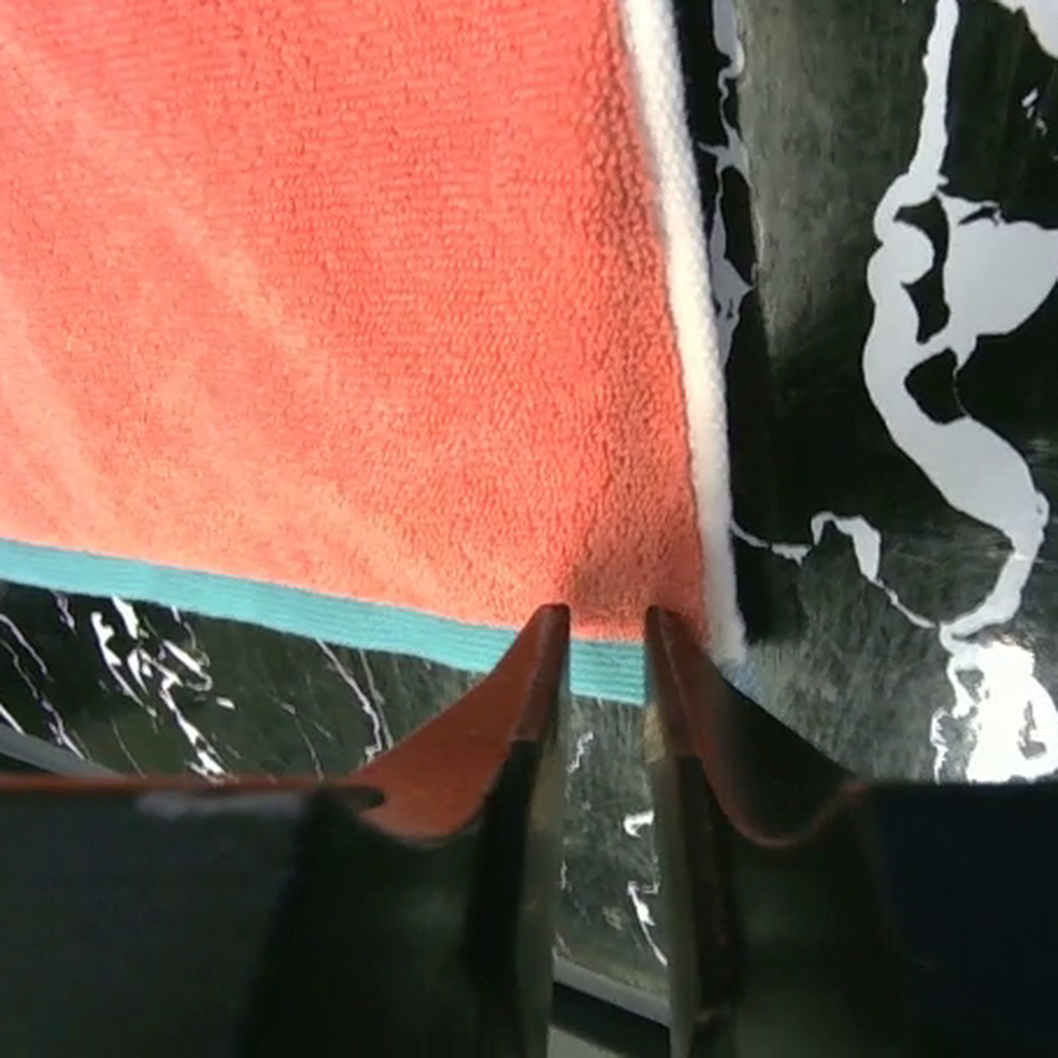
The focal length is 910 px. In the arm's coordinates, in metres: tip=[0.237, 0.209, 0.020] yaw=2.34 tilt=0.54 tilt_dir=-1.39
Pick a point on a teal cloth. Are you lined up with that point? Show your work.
Teal cloth: at (603, 668)
Spot straight below the gripper: (617, 612)
Gap right in the image ≈ -0.003 m
Gap up in the image ≈ -0.014 m
Image right, in the arm's axes = (cos(yaw), sin(yaw)) = (cos(2.34), sin(2.34)) = (-0.696, 0.718)
Image up, in the arm's axes = (-sin(yaw), cos(yaw)) = (-0.718, -0.696)
Move = gap right × image right + gap up × image up = -0.003 × (-0.696, 0.718) + (-0.014) × (-0.718, -0.696) = (0.012, 0.008) m
Goal = tip + move = (0.237, 0.209) + (0.012, 0.008) = (0.249, 0.217) m
Distance to move = √(0.012² + 0.008²) = 0.014 m
Lined up (within 0.02 m)? 0.014 < 0.02, so yes
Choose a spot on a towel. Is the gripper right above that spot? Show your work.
Towel: at (289, 280)
Spot straight below the gripper: (617, 612)
Gap right in the image ≈ -0.059 m
Gap up in the image ≈ 0.049 m
Image right, in the arm's axes = (cos(yaw), sin(yaw)) = (cos(2.34), sin(2.34)) = (-0.696, 0.718)
Image up, in the arm's axes = (-sin(yaw), cos(yaw)) = (-0.718, -0.696)
Move = gap right × image right + gap up × image up = -0.059 × (-0.696, 0.718) + 0.049 × (-0.718, -0.696) = (0.006, -0.076) m
Goal = tip + move = (0.237, 0.209) + (0.006, -0.076) = (0.243, 0.133) m
Distance to move = √(0.006² + (-0.076)²) = 0.076 m
Lined up (within 0.02 m)? 0.076 ≥ 0.02, so no
